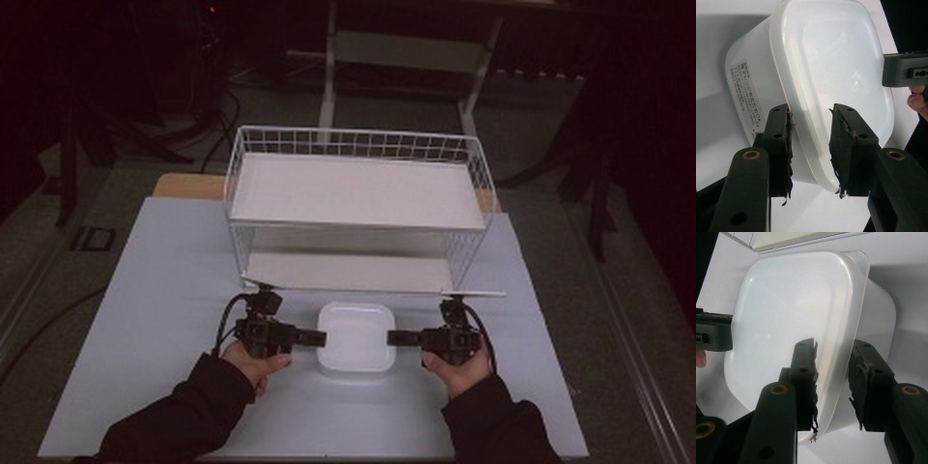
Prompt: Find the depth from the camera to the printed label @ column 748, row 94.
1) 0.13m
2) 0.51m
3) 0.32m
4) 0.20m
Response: 1

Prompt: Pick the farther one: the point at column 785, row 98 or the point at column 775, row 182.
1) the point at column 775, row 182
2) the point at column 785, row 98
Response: 2

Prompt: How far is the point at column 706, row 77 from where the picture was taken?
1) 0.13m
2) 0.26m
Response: 1

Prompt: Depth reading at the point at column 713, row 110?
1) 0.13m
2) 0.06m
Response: 1

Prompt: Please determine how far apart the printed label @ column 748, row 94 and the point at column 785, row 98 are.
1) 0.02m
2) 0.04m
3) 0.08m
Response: 2

